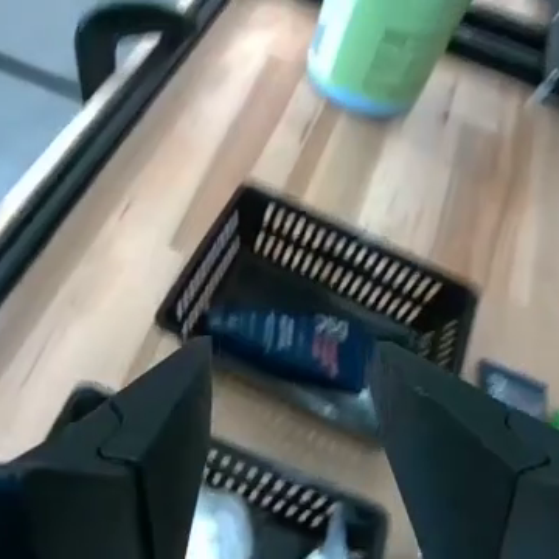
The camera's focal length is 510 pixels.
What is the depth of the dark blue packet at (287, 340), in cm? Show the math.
Actual size ~ 3.9 cm
Endpoints: (281, 378), (292, 314)
Size in the image = sqrt((292 - 281)**2 + (378 - 314)**2) = 65 px
Depth = focal length * actual size / size in the image = 510 * 3.9 / 65 = 30.6 cm
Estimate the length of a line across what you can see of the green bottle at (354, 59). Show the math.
Actual size ~ 10.5 cm
Endpoints: (308, 59), (437, 59)
Size in the image = 437 - 308 = 129 px
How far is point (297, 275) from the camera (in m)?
0.340
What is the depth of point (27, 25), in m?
1.694
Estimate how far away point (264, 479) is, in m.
0.239
